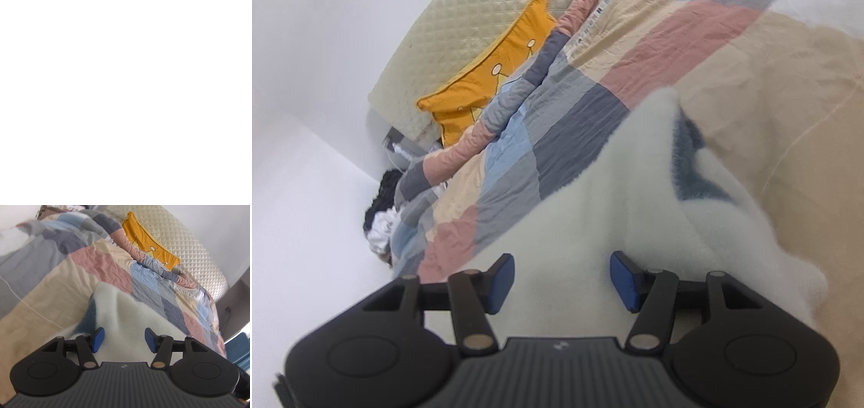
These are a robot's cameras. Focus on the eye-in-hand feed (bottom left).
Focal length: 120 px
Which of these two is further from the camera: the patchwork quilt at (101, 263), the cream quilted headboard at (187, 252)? the cream quilted headboard
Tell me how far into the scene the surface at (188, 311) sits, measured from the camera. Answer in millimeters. 681 mm
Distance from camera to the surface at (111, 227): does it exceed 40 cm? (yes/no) yes
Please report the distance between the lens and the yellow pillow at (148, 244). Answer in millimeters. 897 mm
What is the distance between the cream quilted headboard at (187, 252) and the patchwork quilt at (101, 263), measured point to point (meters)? 1.041 m
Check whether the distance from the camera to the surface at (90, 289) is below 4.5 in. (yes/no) no
